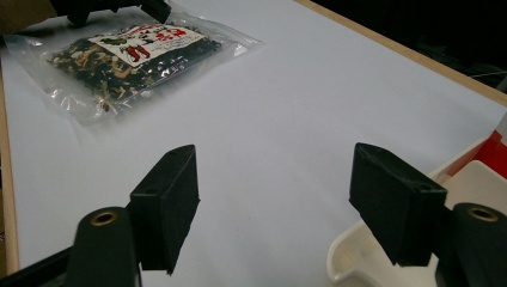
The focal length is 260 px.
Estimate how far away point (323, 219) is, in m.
0.212
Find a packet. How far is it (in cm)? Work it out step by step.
Position in the image: (96, 74)
Edge pixels: (34, 81), (244, 53)
Apparent size = √((244 - 34)² + (81 - 53)²) = 212 px
True size ≈ 27.2 cm
Distance from the camera = focal length · true size / apparent size = 260 · 27.2 / 212 = 33.4 cm
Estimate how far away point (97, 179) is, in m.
0.227
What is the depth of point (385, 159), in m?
0.084
